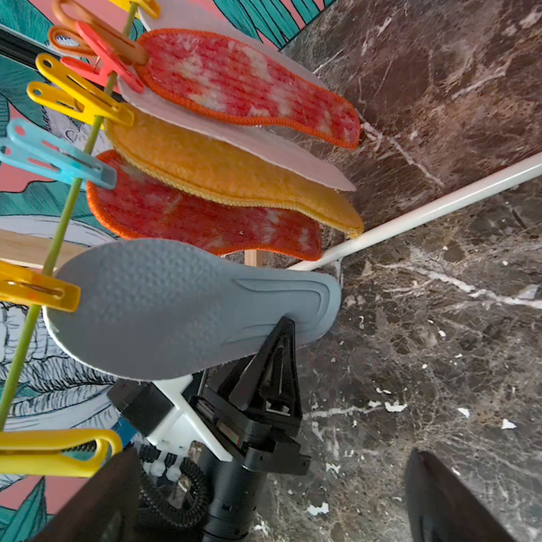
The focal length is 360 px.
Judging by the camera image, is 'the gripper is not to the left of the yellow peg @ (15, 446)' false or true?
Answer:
True
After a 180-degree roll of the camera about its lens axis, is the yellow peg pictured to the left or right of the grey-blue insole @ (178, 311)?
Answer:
Right
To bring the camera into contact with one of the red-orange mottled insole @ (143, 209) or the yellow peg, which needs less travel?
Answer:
The yellow peg
